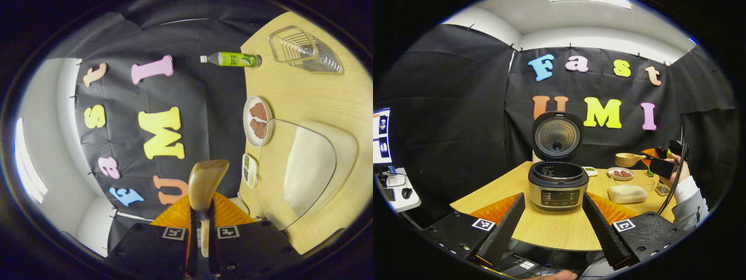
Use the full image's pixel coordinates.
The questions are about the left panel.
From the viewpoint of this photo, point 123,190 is 87.1 centimetres away.
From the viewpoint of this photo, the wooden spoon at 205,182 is 8.8 centimetres away.
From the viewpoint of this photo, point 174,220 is 7.4 centimetres away.
